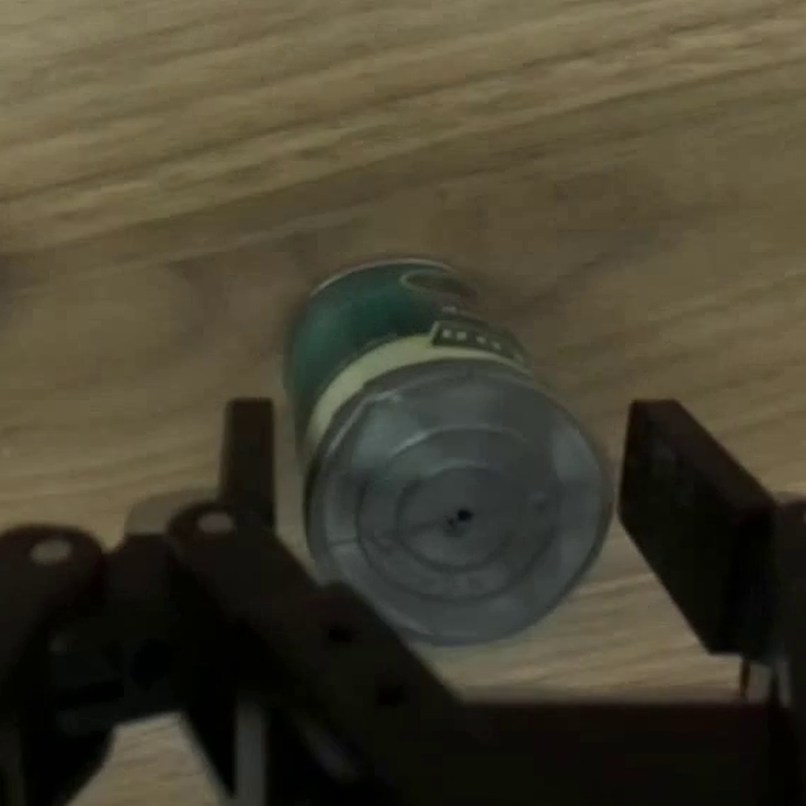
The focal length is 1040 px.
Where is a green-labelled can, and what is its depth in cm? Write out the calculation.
Pixel: (460, 492)
Edge pixels: (308, 539), (534, 376)
Span in pixels = sqrt((534 - 308)^2 + (539 - 376)^2) = 279 px
Actual span ≈ 4.0 cm
Depth = focal length * actual span / span in pixels = 1040 * 4.0 / 279 = 14.9 cm
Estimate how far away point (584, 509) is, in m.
0.151
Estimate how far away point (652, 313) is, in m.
0.210
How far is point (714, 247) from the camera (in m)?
0.206
